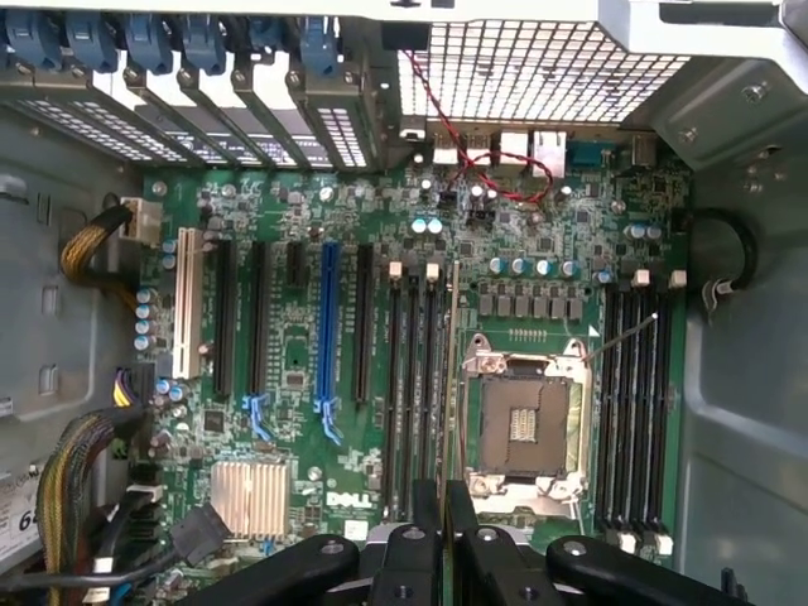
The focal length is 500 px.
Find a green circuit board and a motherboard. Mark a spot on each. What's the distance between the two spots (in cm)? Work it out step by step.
Green circuit board: at (330, 480), depth ~ 29.5 cm
Motherboard: at (351, 337), depth ~ 29.5 cm
Gap in the image plane ~ 8.6 cm
Depth gap = 29.5 - 29.5 = 0.0 cm
Straight-line distance = sqrt(gap in the image plane**2 + depth gap**2) = sqrt(8.6**2 + 0.0**2) = 8.6 cm
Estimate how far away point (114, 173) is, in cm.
28.1
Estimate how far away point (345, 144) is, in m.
0.244
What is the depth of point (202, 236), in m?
0.288
